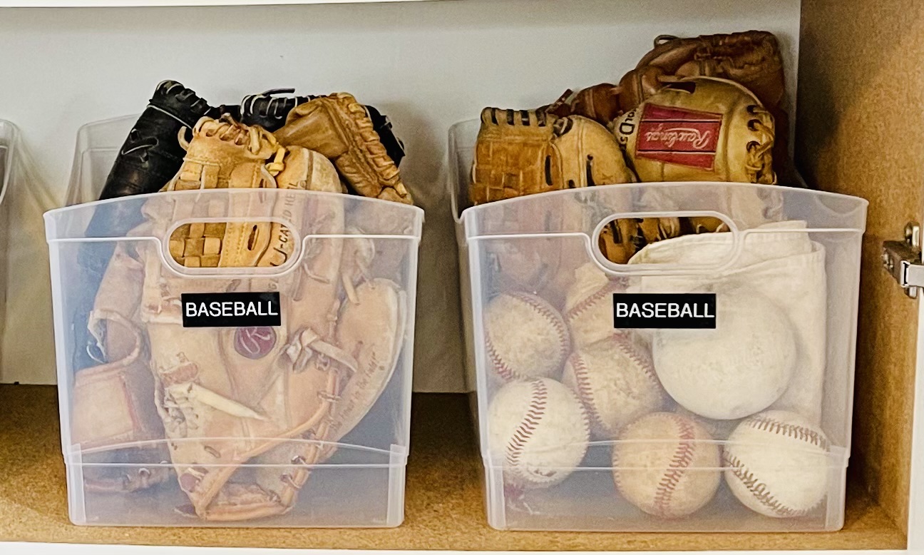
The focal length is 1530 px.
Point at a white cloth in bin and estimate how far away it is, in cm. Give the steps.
Pixel: (768, 277)
Edge pixels: (684, 236), (825, 345)
Apparent span = √((825 - 684)² + (345 - 236)²) = 178 px
Real span ≈ 12.0 cm
Distance = focal length · real span / apparent span = 1530 · 12.0 / 178 = 103.1 cm
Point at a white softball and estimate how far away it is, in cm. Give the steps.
Pixel: (729, 358)
Edge pixels: (664, 387), (792, 330)
Apparent span = √((792 - 664)² + (387 - 330)²) = 140 px
Real span ≈ 9.4 cm
Distance = focal length · real span / apparent span = 1530 · 9.4 / 140 = 102.7 cm
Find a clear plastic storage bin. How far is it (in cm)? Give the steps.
Pixel: (661, 365)
Edge pixels: (465, 317), (849, 387)
Apparent span = √((849 - 465)² + (387 - 317)²) = 390 px
Real span ≈ 26.8 cm
Distance = focal length · real span / apparent span = 1530 · 26.8 / 390 = 105.1 cm
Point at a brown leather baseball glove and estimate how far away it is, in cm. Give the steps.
Pixel: (695, 62)
Edge pixels: (549, 108), (782, 69)
Apparent span = √((782 - 549)² + (108 - 69)²) = 236 px
Real span ≈ 19.1 cm
Distance = focal length · real span / apparent span = 1530 · 19.1 / 236 = 123.8 cm
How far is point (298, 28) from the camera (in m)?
1.335
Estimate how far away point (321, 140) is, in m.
1.165
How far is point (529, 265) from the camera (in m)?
1.042
